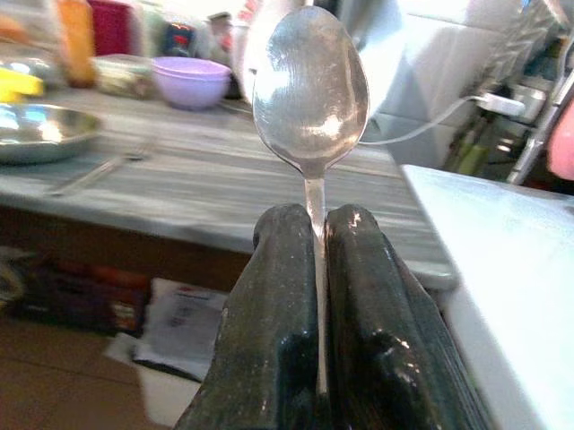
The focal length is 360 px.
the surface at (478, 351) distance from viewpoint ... 0.277m
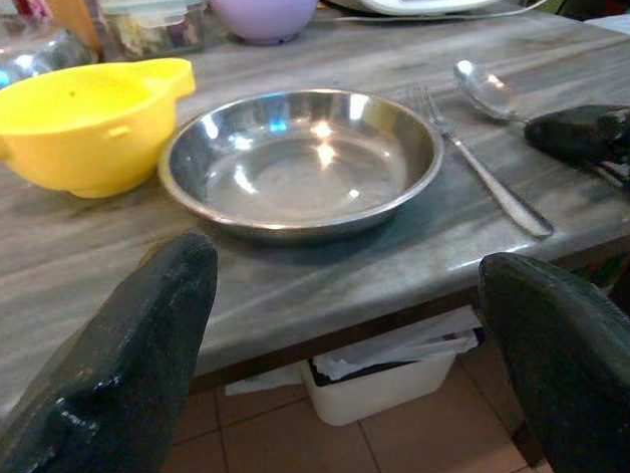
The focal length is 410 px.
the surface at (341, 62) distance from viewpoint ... 0.432m
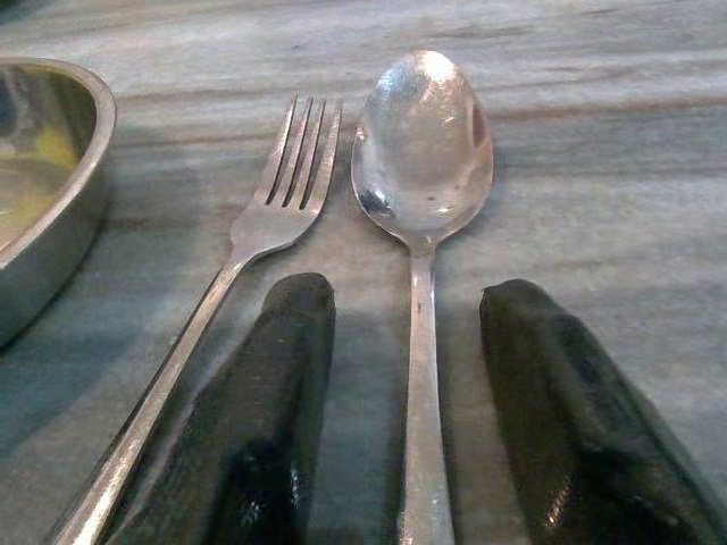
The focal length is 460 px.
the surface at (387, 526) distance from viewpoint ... 0.073m
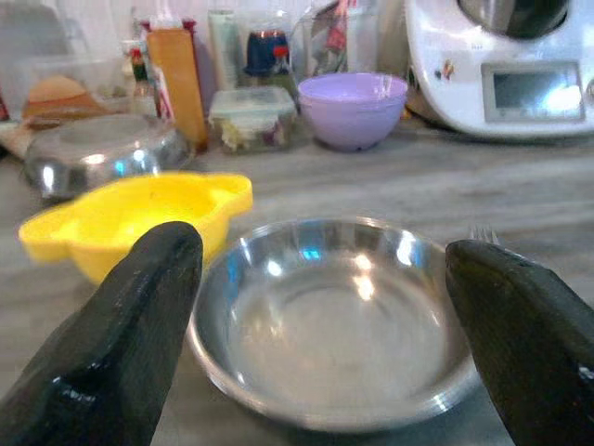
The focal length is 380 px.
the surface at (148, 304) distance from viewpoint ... 0.066m
